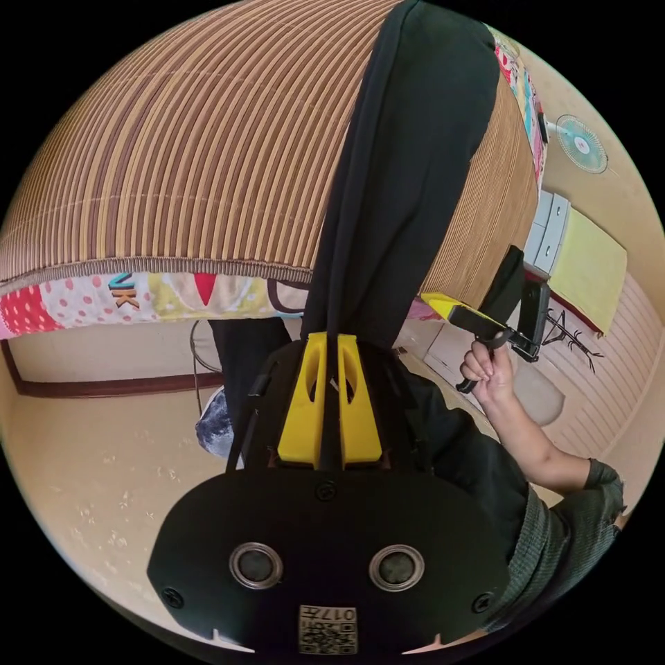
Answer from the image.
- Which of the two, the surface at [209, 336] or the surface at [325, 193], is further from the camera?
- the surface at [209, 336]
- Measure the surface at [325, 193] to the surface at [480, 375], straight line.
- roughly 30.9 centimeters
- What's the depth to the surface at [430, 283]?
- roughly 33.1 centimeters
- I want to know how far the surface at [430, 283] is from the surface at [467, 296].
- roughly 25.8 centimeters
- Tell me the distance from the camera to the surface at [467, 296].
- roughly 48.7 centimeters
